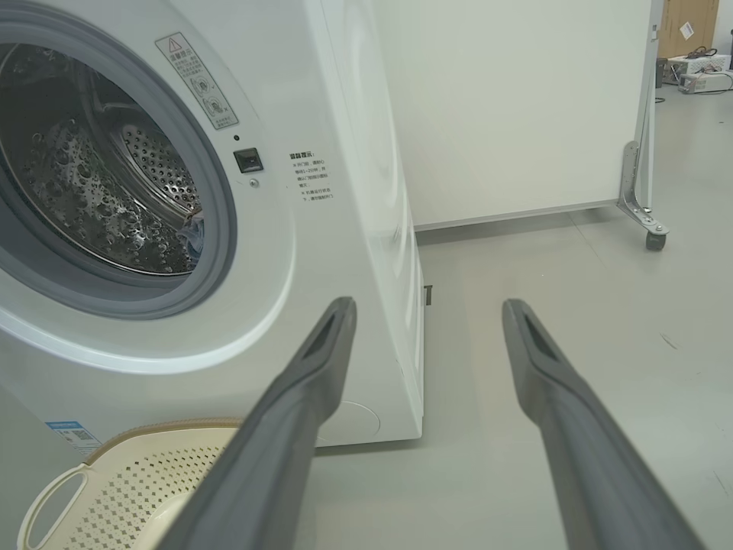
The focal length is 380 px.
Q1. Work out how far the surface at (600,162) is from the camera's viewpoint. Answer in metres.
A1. 0.956

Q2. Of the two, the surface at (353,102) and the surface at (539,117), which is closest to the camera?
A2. surface at (353,102)

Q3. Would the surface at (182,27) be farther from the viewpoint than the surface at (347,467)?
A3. No.

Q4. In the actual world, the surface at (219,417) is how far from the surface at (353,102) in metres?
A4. 0.471

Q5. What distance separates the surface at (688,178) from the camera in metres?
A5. 1.164

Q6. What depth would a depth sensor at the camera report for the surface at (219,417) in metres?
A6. 0.573

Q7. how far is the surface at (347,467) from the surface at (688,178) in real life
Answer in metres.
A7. 1.429

